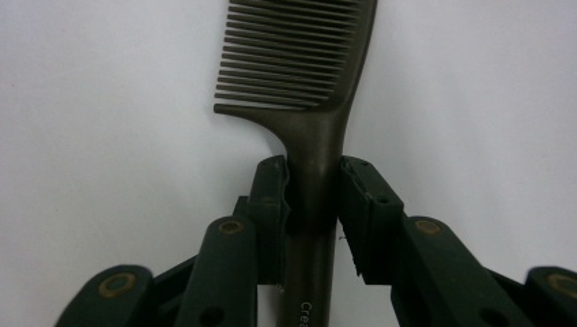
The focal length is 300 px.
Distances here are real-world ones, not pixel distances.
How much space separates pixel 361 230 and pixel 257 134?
51 millimetres

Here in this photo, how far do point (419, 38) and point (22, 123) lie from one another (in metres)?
0.141

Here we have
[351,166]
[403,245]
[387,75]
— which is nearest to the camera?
[403,245]

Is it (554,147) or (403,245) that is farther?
(554,147)

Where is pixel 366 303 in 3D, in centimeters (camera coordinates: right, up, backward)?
(3.1, -5.6, -11.7)

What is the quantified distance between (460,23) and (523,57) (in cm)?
3.2

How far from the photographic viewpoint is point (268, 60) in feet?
0.287

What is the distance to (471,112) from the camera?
0.392ft

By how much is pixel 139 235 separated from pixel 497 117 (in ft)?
0.479

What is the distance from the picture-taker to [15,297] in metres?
0.096

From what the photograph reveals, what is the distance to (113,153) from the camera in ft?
0.322

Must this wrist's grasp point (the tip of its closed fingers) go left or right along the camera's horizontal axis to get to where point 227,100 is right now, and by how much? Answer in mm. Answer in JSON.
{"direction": "left", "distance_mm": 30}

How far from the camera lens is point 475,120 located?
120 mm

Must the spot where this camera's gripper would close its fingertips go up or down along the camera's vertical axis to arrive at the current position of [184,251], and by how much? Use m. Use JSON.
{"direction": "down", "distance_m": 0.025}

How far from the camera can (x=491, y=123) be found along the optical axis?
0.121m

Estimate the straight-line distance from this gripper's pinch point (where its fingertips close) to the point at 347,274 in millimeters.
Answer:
40

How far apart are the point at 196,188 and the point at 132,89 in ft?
0.129

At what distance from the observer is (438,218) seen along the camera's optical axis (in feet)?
0.394

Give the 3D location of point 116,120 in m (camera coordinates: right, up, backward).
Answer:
(-0.057, 0.014, -0.098)

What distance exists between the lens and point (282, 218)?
71mm

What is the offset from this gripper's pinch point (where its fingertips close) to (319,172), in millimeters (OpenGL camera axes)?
(0, 4, 24)

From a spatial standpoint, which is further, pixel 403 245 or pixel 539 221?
pixel 539 221

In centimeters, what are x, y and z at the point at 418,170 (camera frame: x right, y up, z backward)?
(5.2, -0.3, -11.7)

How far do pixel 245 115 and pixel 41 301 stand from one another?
0.301ft

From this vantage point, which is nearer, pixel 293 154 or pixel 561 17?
pixel 293 154

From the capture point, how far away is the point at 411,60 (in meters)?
0.114

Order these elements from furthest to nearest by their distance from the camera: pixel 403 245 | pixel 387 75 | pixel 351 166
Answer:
pixel 387 75
pixel 351 166
pixel 403 245
